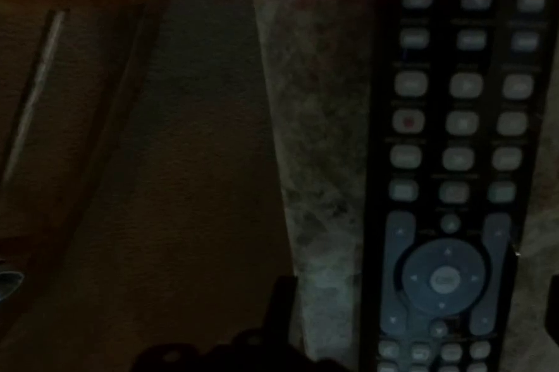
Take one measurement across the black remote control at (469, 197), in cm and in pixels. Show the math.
True size ≈ 4.8 cm
Opposite edges: (366, 189), (527, 203)
Size in pixels = √((527 - 366)² + (203 - 189)²) = 162 px
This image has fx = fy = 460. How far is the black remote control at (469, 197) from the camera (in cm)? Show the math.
Depth = focal length × true size / size in pixels = 460 × 4.8 / 162 = 13.6 cm
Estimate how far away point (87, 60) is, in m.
0.635
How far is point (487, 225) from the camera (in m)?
0.136
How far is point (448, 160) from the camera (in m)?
0.128
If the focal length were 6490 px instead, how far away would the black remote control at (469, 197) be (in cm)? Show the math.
Depth = focal length × true size / size in pixels = 6490 × 4.8 / 162 = 192.3 cm
